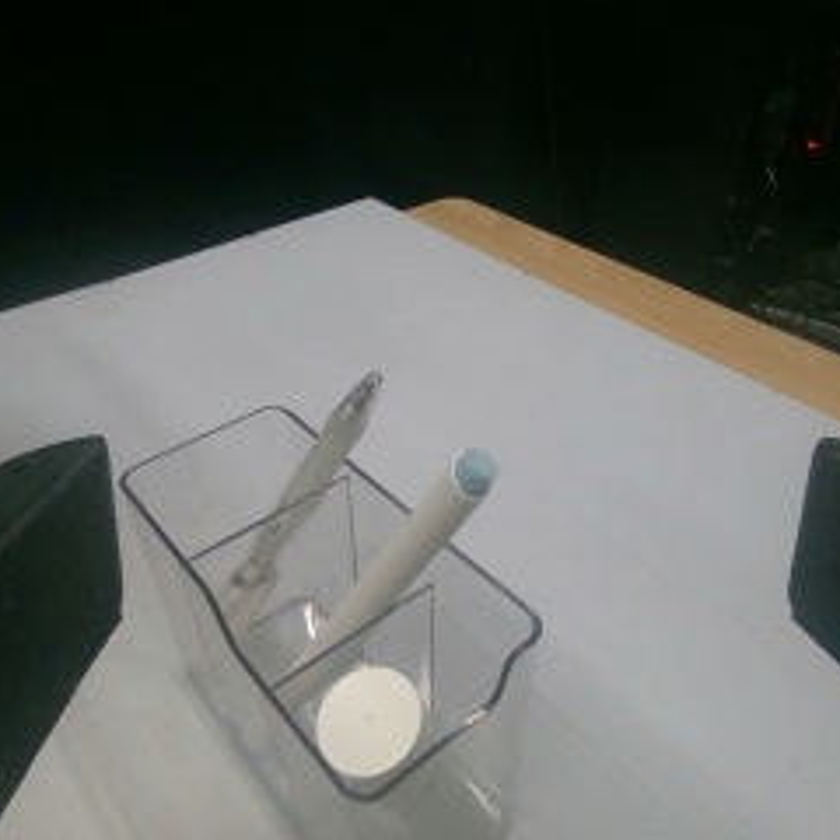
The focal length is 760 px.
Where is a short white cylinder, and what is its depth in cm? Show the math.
Location: (369, 722)
Edges: (369, 666), (369, 775)
Size in the image = 775 - 666 = 109 px
Physical size ~ 2.5 cm
Depth = focal length * physical size / size in the image = 760 * 2.5 / 109 = 17.4 cm
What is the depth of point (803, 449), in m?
0.39
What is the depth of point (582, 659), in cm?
29.8
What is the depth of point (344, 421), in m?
0.23
